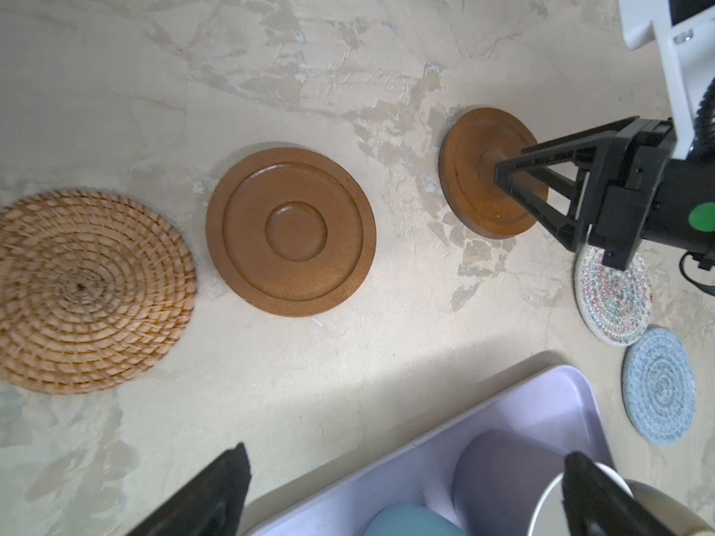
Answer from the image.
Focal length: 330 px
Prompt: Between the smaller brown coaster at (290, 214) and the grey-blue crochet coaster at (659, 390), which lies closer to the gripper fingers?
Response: the smaller brown coaster

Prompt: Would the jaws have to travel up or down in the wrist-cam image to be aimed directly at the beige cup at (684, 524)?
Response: down

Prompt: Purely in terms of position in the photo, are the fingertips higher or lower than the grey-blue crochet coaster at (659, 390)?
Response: lower

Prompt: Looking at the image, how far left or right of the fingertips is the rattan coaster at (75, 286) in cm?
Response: 18.1 centimeters left

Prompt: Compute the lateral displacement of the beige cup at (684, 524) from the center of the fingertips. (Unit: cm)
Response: 18.4 centimeters right

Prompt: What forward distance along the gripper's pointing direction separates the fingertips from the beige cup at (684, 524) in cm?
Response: 6.1 centimeters

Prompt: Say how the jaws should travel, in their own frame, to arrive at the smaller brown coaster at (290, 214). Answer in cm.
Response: 7.5 centimeters left / 2.6 centimeters up / 16.1 centimeters forward

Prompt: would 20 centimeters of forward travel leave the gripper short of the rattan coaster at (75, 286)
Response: no

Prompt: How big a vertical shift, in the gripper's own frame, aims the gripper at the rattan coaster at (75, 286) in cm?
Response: 0.4 centimeters up

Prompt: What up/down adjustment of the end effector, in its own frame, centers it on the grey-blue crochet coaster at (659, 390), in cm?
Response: 15.3 centimeters down

